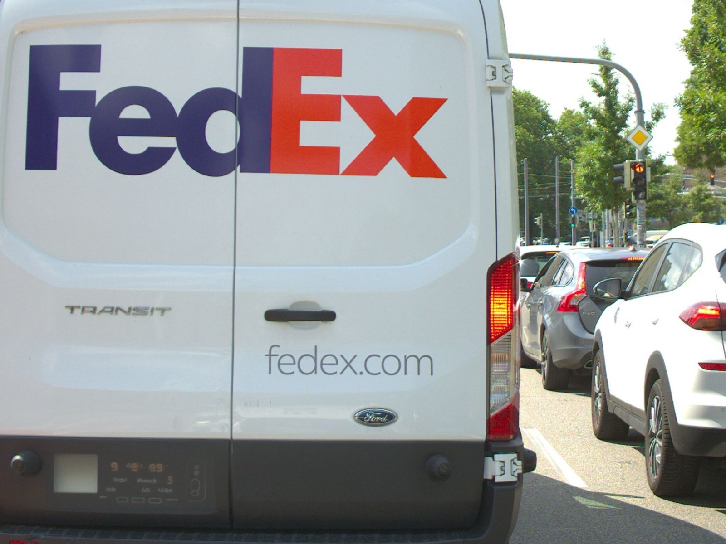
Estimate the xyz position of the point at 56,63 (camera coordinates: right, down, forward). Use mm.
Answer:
(-1040, -702, 5262)

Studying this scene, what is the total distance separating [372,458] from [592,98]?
37192mm

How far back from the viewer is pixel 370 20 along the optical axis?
526 cm

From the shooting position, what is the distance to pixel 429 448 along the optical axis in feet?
16.9

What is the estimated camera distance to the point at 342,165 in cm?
519

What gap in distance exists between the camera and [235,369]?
17.0 ft

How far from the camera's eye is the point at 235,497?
5.10m

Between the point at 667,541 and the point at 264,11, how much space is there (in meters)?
4.13

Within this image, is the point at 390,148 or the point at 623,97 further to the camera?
the point at 623,97

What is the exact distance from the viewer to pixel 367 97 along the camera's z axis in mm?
5236

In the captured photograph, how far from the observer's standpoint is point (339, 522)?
16.7 ft

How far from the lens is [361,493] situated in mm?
5093

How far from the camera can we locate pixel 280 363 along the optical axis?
5.17 m

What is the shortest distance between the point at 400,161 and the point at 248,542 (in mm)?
1361

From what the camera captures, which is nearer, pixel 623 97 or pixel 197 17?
pixel 197 17

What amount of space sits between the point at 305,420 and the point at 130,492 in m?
0.63

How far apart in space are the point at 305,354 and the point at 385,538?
652 mm

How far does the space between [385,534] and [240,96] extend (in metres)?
1.53

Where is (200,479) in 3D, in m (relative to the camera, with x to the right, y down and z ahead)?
(-0.54, 0.68, 5.15)

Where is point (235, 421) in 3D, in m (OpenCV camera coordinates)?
(-0.42, 0.49, 5.14)
